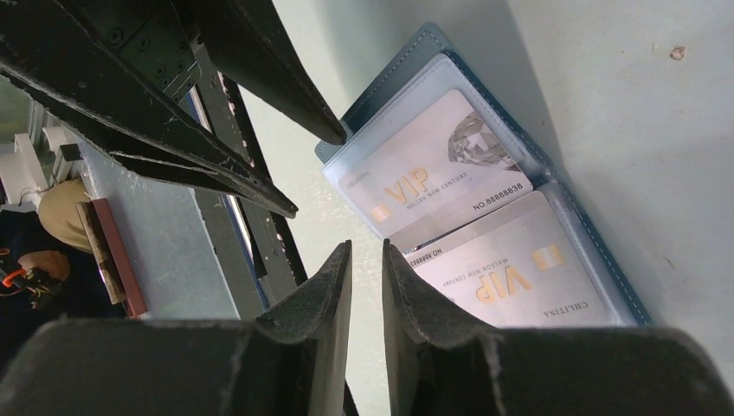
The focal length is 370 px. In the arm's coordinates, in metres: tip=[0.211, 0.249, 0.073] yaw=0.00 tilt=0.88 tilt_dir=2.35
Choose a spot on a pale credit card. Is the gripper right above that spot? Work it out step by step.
Pale credit card: pixel (439, 177)
Spot straight below the gripper: (429, 219)
Offset right in the picture ≈ 0.006 m
Offset up in the picture ≈ 0.023 m
Picture right, in the arm's axes = (cos(yaw), sin(yaw)) = (cos(0.00), sin(0.00)) = (1.000, 0.000)
Picture up, in the arm's axes = (-sin(yaw), cos(yaw)) = (0.000, 1.000)
Move = offset right × picture right + offset up × picture up = 0.006 × (1.000, 0.000) + 0.023 × (0.000, 1.000) = (0.006, 0.023) m
Target = tip + move = (0.211, 0.249) + (0.006, 0.023) = (0.217, 0.272) m
Distance to move = √(0.006² + 0.023²) = 0.024 m
Lined up (within 0.02 m)? 0.024 ≥ 0.02, so no
